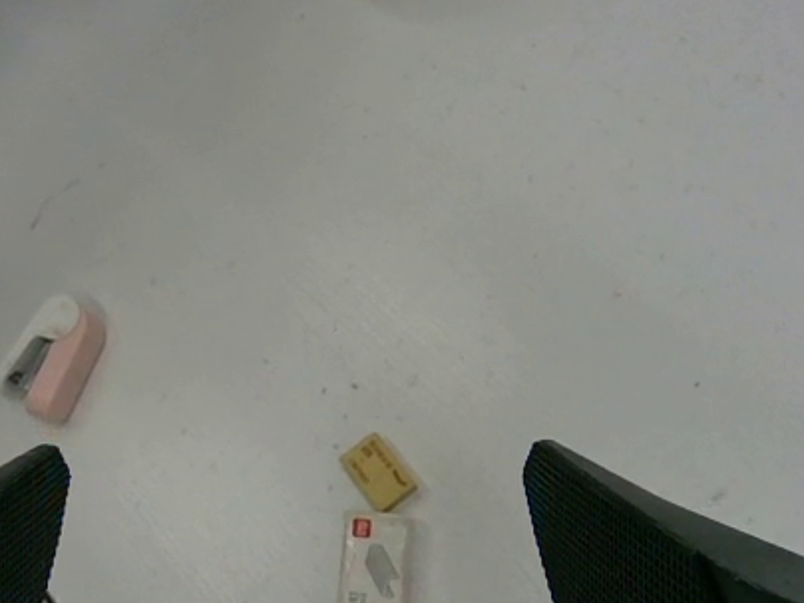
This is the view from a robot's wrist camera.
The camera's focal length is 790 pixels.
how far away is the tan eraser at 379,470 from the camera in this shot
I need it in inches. ~14.4 inches.
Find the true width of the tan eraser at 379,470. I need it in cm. ~3.3 centimeters.
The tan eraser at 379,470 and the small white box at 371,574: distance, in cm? ~4.7 centimeters.
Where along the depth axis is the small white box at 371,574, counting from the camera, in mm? ~346 millimeters.
